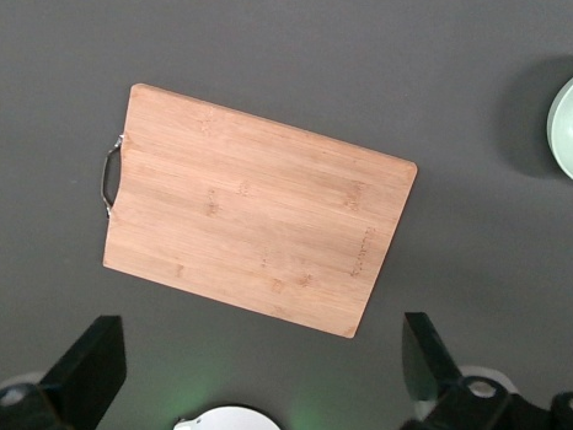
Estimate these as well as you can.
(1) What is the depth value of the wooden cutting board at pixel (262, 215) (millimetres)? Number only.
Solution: 562
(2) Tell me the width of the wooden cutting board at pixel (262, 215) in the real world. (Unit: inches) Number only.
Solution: 12.8
